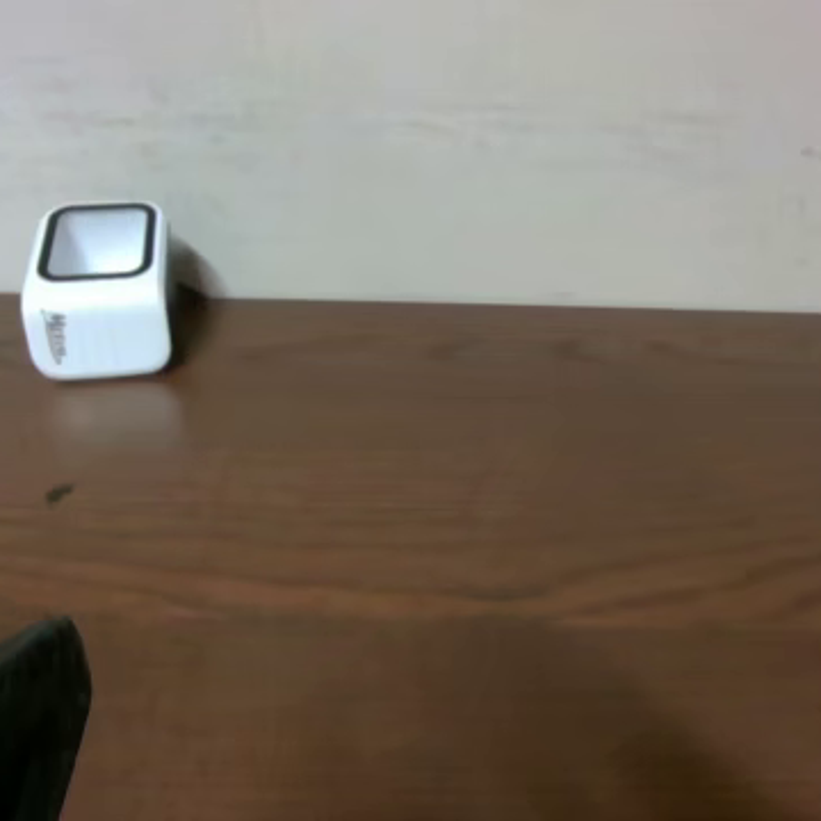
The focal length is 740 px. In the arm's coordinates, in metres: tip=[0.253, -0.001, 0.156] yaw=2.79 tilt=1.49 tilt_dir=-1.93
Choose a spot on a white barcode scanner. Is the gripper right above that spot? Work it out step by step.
White barcode scanner: pixel (96, 286)
Where the gripper would land: below the picture
Error right in the picture ≈ -0.225 m
Error up in the picture ≈ 0.380 m
Picture right, in the arm's axes = (cos(yaw), sin(yaw)) = (cos(2.79), sin(2.79)) = (-0.939, 0.344)
Picture up, in the arm's axes = (-sin(yaw), cos(yaw)) = (-0.344, -0.939)
Move = error right × picture right + error up × picture up = -0.225 × (-0.939, 0.344) + 0.380 × (-0.344, -0.939) = (0.081, -0.434) m
Target = tip + move = (0.253, -0.001) + (0.081, -0.434) = (0.334, -0.435) m
Distance to move = √(0.081² + (-0.434)²) = 0.441 m
Lined up (within 0.02 m)? 0.441 ≥ 0.02, so no
